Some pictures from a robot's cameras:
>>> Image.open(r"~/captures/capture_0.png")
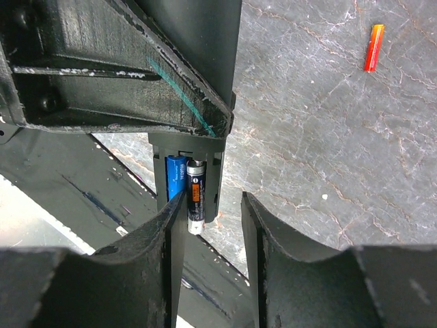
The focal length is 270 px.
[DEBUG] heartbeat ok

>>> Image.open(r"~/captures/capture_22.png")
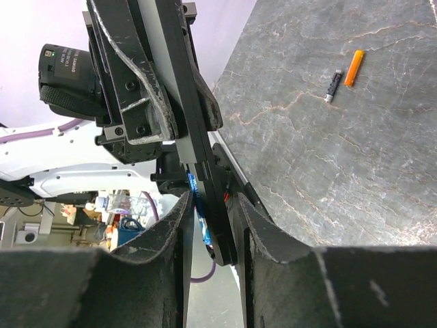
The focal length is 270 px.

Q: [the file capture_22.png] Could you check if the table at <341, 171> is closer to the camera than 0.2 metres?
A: no
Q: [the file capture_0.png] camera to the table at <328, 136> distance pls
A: about 0.299 metres
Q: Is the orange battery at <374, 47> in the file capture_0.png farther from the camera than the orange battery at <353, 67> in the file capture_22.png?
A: no
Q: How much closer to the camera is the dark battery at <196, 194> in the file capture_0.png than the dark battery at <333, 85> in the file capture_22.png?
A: 0.201 metres
